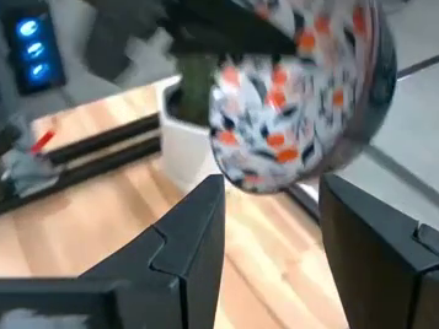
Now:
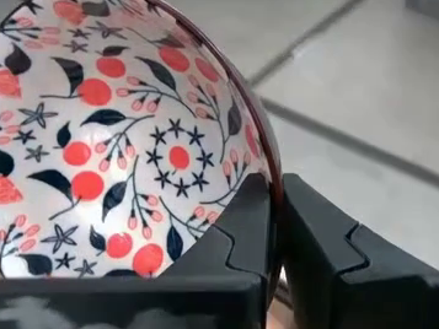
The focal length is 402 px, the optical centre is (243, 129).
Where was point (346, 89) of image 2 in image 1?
[425, 134]
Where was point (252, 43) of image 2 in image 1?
hidden
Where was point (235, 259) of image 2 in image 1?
on the gripper
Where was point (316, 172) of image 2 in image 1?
hidden
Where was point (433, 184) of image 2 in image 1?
out of view
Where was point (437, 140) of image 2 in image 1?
out of view
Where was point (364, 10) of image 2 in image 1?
out of view
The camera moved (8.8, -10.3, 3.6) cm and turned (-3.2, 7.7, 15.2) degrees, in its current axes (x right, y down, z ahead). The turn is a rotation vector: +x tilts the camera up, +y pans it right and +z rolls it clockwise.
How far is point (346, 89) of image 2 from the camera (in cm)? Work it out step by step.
Match in image 1: (425, 134)
Lens distortion: small
With the camera's turn undone = (425, 134) rotated by (3.2, -7.7, -15.2) degrees = (357, 73)
Disparity in y = 73 − 89 = -16 px
Pixels from centre = 73 − 129 = -56 px
Depth = (focal length × move down − pixels from centre × move ahead) / disparity = (402 × (-10.3) − (-56) × 3.6) / (-16) = (-4140.6 − (-201.6)) / (-16) = -3939 / (-16) = 246.2 cm
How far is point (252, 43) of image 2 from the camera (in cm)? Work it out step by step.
Match in image 1: hidden, so can't triangulate
Depth ≈ 279.2 cm
